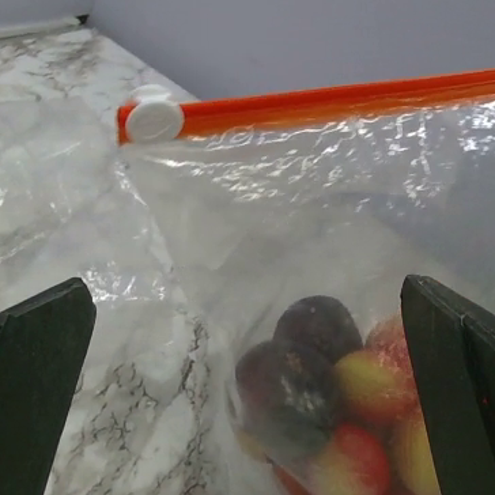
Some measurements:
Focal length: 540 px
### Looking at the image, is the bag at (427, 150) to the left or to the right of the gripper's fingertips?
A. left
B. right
B

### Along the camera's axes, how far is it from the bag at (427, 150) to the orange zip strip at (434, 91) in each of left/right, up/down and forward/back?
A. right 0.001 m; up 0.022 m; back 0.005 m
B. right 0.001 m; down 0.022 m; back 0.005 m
A

